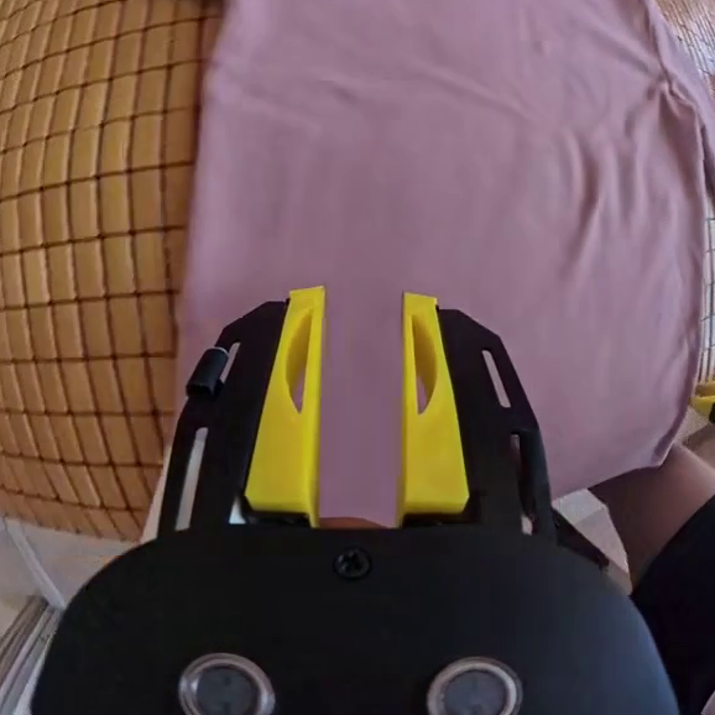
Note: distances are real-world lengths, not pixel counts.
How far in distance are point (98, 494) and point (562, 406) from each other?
1.095 ft

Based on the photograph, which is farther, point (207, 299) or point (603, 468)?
point (603, 468)

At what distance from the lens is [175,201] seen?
0.531 feet

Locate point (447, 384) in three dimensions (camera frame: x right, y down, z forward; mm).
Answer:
(22, 7, 86)

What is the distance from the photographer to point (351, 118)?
165mm

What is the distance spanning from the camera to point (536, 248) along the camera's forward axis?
20.2 centimetres

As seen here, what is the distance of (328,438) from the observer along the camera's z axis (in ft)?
0.679

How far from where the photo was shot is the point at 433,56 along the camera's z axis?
0.163 m

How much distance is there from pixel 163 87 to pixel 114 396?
18.7cm

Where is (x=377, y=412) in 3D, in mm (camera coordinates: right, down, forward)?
(12, 33, 208)

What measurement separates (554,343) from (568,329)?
0.015m

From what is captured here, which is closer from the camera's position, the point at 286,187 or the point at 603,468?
the point at 286,187

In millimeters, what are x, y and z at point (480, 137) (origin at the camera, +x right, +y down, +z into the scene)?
(78, -135, 180)

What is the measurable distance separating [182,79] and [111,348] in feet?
0.538

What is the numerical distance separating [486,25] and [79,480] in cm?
43.3

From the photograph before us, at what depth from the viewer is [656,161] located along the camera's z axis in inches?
8.18

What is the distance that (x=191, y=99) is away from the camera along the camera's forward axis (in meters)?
0.149

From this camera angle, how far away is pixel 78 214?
0.154m

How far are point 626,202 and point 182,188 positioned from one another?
0.321m

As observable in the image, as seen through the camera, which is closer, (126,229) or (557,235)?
(126,229)

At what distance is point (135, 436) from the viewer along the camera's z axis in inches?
7.48
